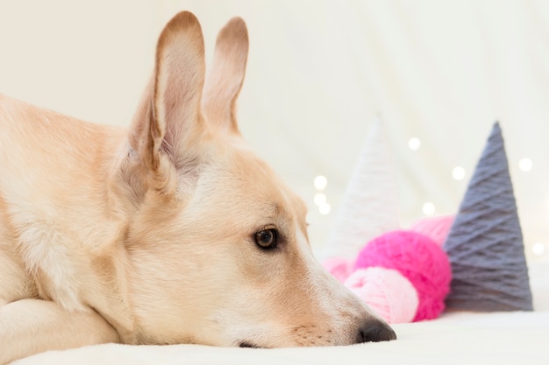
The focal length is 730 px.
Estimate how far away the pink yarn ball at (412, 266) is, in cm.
206.4
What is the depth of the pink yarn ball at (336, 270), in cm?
228.3
